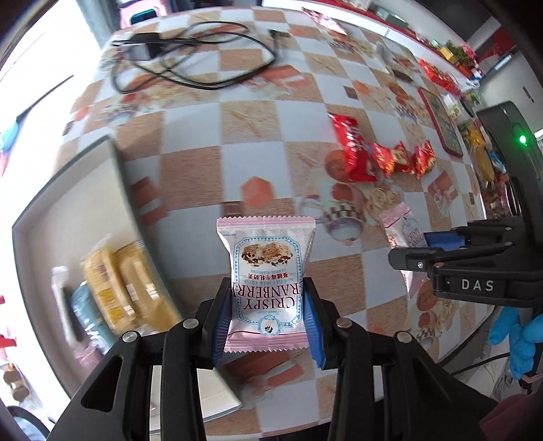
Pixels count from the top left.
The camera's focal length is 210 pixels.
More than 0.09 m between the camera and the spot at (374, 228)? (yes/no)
Yes.
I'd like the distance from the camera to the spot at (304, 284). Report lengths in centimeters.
~11.2 cm.
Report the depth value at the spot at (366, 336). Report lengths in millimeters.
~65 mm.
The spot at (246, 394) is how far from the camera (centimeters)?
~15.4 cm.
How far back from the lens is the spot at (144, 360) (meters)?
~0.060 m.
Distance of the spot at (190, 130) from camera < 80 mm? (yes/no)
No.
